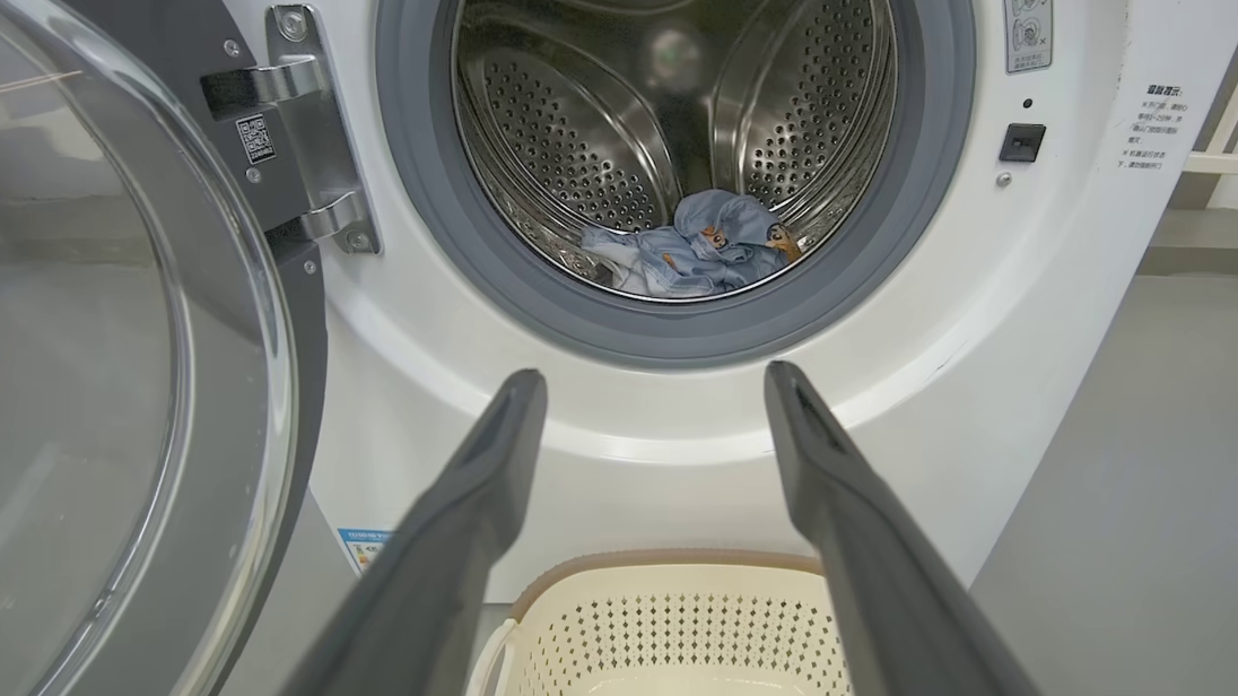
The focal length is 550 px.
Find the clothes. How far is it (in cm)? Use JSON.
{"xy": [695, 250], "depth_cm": 48.5}
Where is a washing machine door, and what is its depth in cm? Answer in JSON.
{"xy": [85, 339], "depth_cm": 18.6}
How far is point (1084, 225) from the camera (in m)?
0.315
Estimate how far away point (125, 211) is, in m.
0.189
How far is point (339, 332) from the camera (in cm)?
35.2
